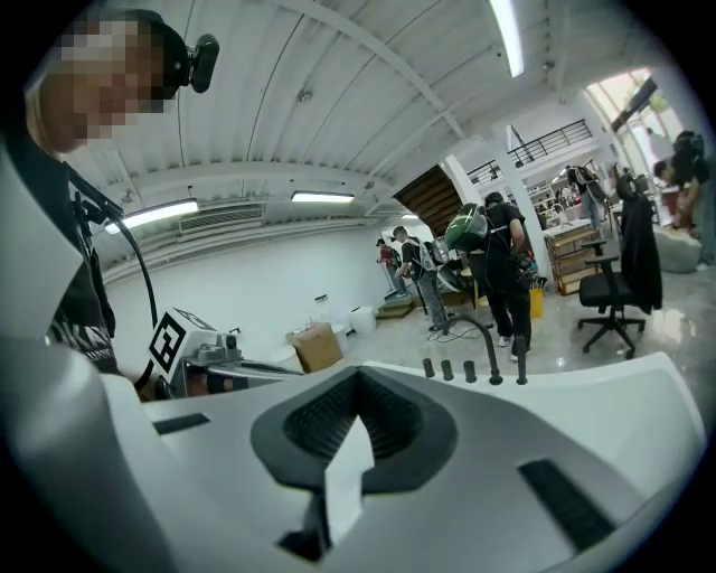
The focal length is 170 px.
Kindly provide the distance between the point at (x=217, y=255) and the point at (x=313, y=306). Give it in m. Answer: 1.95 m
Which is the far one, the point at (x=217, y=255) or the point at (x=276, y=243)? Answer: the point at (x=276, y=243)
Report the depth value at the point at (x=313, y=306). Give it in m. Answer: 3.17 m from the camera.
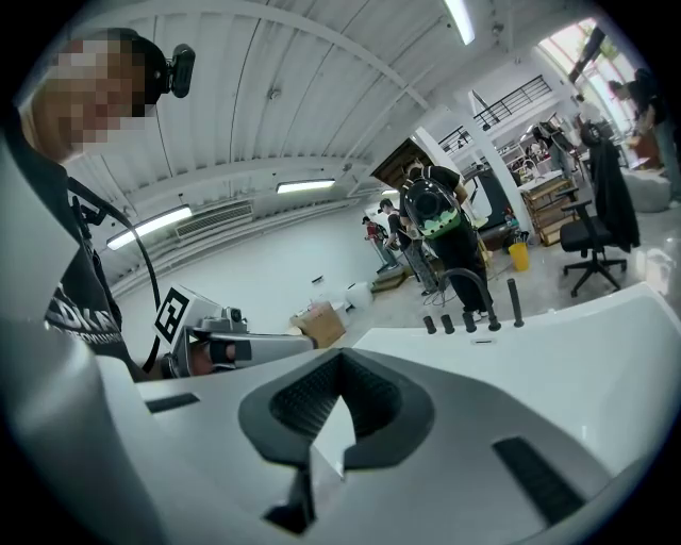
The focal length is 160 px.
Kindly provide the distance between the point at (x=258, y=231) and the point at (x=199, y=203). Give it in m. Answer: 1.23 m
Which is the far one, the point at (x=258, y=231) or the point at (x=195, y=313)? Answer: the point at (x=258, y=231)
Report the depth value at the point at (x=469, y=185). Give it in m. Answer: 2.05 m from the camera.
